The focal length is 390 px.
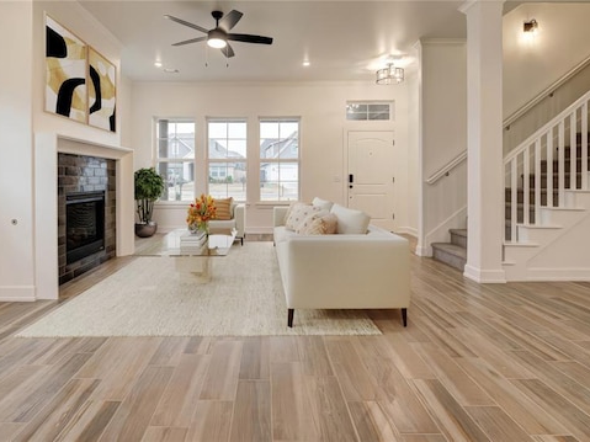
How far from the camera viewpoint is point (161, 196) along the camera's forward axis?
7.79 m

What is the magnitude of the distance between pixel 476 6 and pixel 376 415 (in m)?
4.35

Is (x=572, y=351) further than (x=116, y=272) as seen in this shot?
No

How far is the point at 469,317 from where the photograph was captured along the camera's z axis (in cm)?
310

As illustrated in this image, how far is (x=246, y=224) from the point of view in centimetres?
784

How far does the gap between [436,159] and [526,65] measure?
1.70 metres

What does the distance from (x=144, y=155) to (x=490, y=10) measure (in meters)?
6.18

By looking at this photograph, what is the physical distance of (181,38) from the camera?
5.36 metres

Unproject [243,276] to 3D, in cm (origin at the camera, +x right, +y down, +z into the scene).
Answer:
(-57, 60, 418)

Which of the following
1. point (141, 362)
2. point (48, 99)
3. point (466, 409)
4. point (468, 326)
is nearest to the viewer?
point (466, 409)

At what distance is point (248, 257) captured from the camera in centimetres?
524

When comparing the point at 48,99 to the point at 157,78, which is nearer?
the point at 48,99

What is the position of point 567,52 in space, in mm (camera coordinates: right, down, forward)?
(3672, -2296, 5685)

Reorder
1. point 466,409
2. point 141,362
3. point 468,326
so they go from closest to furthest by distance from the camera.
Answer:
point 466,409 → point 141,362 → point 468,326

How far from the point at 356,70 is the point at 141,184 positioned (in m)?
4.40

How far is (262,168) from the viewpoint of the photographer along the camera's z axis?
7.94 meters

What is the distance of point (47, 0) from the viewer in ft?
11.3

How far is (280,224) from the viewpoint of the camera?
602 cm

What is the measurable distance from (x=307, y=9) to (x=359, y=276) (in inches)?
133

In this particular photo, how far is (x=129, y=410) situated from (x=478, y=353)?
6.36 ft

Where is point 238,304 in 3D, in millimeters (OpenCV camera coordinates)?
(-477, 693, 3204)

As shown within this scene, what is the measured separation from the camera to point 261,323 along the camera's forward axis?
9.19ft

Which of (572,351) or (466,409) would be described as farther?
(572,351)
